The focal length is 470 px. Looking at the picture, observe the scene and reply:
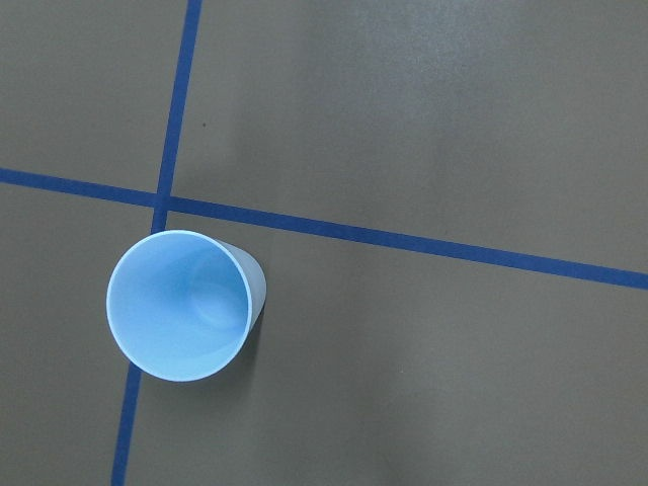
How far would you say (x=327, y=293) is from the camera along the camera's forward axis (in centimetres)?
31.8

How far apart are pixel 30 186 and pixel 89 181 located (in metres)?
0.044

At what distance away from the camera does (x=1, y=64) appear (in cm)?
33.2

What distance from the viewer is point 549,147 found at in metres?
0.303

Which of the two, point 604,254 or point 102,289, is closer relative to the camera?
point 604,254

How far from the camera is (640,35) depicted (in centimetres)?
29.6

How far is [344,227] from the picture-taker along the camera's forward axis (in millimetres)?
315

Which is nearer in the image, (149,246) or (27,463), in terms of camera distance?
(149,246)

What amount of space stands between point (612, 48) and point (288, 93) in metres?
0.211

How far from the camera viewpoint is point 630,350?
303mm

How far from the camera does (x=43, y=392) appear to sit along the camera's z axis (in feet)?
1.102

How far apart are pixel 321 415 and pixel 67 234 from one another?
0.721 ft

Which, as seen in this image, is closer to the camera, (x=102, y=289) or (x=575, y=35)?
(x=575, y=35)

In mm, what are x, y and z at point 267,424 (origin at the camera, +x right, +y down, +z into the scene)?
(-39, 127, 323)

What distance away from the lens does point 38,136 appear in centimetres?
33.1

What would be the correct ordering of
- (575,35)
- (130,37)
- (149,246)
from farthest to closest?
(130,37)
(575,35)
(149,246)

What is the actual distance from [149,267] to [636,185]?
30.7 cm

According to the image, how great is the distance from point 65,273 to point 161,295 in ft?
0.308

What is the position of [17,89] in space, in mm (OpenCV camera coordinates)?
(-219, -108, 332)

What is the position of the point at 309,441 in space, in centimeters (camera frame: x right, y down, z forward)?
(-1.0, 13.8, 32.1)

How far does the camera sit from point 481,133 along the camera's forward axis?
0.306 m

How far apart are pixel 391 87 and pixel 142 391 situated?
27.2 centimetres

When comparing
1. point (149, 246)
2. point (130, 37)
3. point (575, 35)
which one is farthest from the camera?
point (130, 37)
